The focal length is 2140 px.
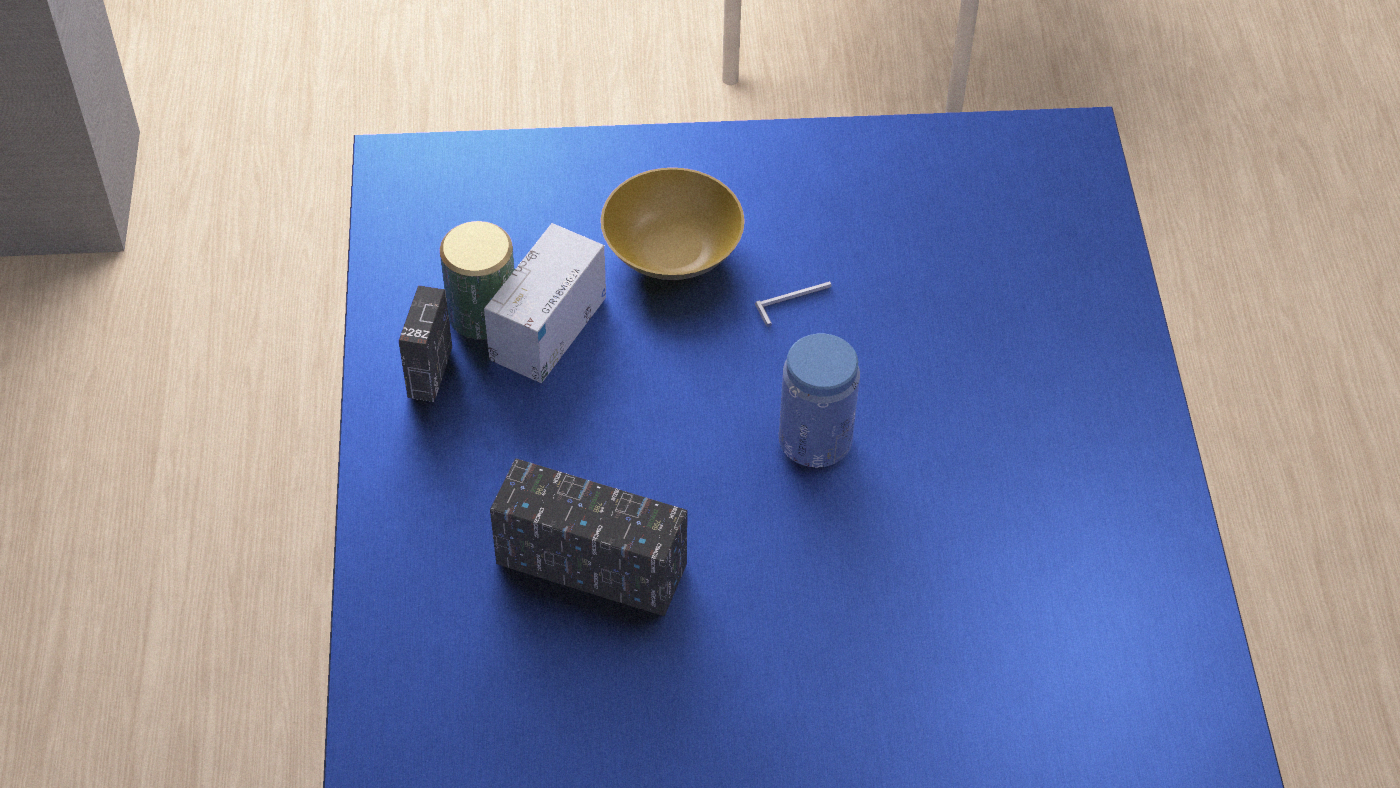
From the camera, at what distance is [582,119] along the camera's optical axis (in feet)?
11.654

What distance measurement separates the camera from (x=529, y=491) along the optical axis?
2.002 metres

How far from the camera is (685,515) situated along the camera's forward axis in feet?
6.532

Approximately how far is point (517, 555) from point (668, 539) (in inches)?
6.33

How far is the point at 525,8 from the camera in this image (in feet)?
12.181

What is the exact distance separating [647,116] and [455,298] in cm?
142.8

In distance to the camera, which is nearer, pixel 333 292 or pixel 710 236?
pixel 710 236

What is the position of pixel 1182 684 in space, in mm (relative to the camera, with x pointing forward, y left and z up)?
(1994, -450, -271)

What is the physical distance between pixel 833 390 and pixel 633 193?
0.405 metres

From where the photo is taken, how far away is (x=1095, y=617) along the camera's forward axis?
2037mm

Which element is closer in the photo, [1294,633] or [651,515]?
[651,515]

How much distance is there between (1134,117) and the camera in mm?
3570

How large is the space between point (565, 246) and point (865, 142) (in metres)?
0.410

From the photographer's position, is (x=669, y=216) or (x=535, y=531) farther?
(x=669, y=216)

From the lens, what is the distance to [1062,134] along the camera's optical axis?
2424mm

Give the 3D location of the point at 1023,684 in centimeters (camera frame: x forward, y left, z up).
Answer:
(199.2, -30.1, -27.1)

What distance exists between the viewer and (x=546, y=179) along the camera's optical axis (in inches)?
93.40
